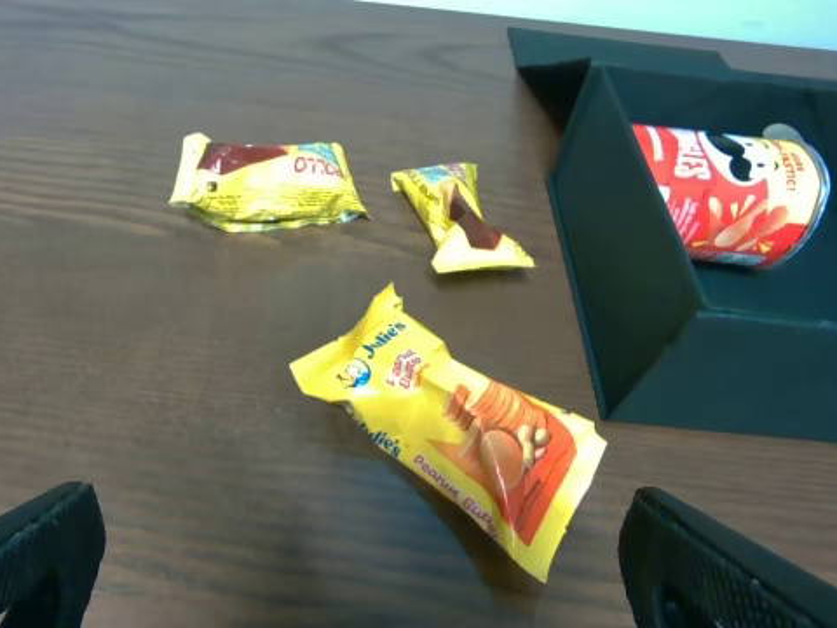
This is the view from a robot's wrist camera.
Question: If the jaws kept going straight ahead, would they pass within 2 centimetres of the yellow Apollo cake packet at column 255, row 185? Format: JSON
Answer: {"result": false}

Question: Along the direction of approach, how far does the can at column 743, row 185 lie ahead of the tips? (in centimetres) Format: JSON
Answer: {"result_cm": 20.0}

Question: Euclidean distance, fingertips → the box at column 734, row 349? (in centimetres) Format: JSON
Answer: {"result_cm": 17.8}

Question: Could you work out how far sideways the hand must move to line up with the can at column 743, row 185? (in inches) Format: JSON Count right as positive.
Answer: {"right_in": 7.3}

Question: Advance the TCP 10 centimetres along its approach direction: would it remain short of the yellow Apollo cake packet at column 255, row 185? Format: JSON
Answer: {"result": true}

